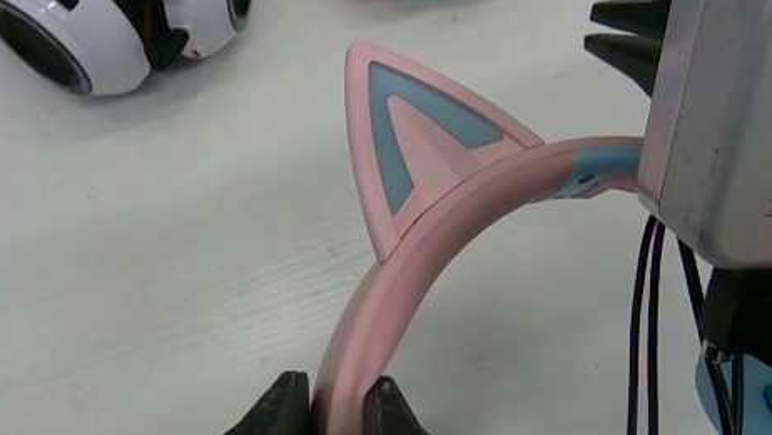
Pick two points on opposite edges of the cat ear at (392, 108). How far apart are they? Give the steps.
Actual span: about 3.8 cm
Edges: (349, 49), (451, 188)
Span in pixels = sqrt((451 - 349)^2 + (188 - 49)^2) = 172 px
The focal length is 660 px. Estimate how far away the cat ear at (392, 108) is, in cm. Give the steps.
Depth = focal length * actual span / span in pixels = 660 * 3.8 / 172 = 14.6 cm
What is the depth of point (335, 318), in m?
0.386
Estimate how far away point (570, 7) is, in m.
0.453
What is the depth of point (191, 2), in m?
0.330
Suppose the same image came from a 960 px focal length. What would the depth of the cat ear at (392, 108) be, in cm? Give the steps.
Depth = focal length * actual span / span in pixels = 960 * 3.8 / 172 = 21.2 cm
